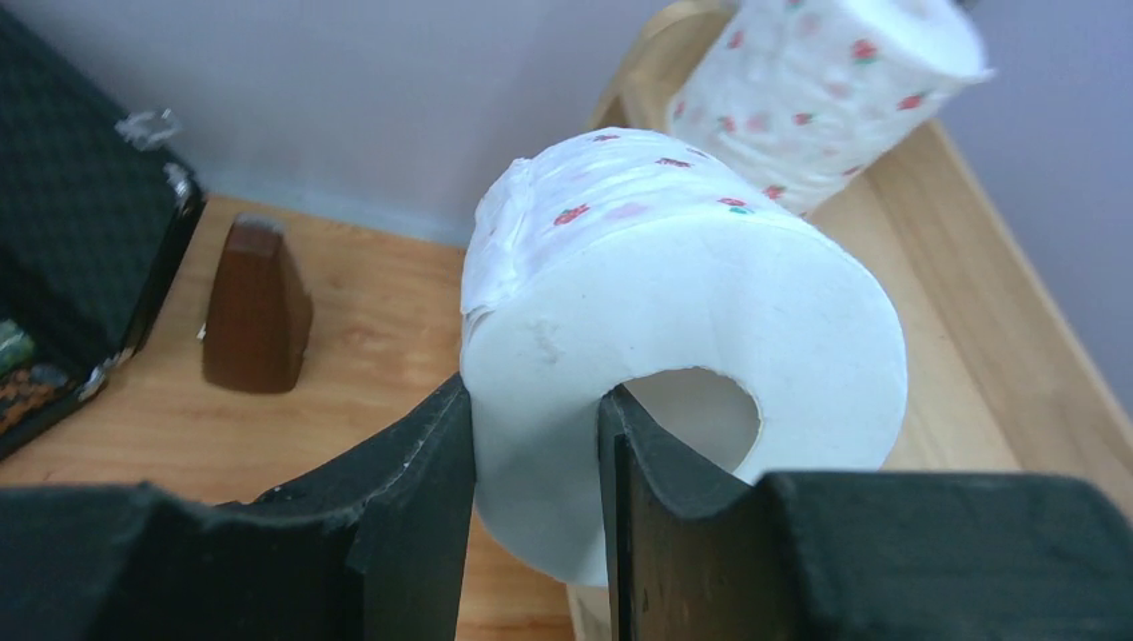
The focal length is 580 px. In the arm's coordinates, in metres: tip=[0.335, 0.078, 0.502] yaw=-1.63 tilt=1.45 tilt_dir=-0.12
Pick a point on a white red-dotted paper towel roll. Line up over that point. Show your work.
White red-dotted paper towel roll: at (668, 267)
Going straight down, the gripper lands at: (538, 386)
Error right in the image ≈ 0.010 m
Error up in the image ≈ 0.008 m
Image right, in the arm's axes = (cos(yaw), sin(yaw)) = (cos(-1.63), sin(-1.63)) = (-0.059, -0.998)
Image up, in the arm's axes = (-sin(yaw), cos(yaw)) = (0.998, -0.059)
Move = error right × image right + error up × image up = 0.010 × (-0.059, -0.998) + 0.008 × (0.998, -0.059) = (0.007, -0.010) m
New position = tip + move = (0.335, 0.078) + (0.007, -0.010) = (0.342, 0.068) m
Length of the move = √(0.007² + (-0.010)²) = 0.012 m
Lined up to begin with (within 0.02 m)? 0.012 < 0.02, so yes
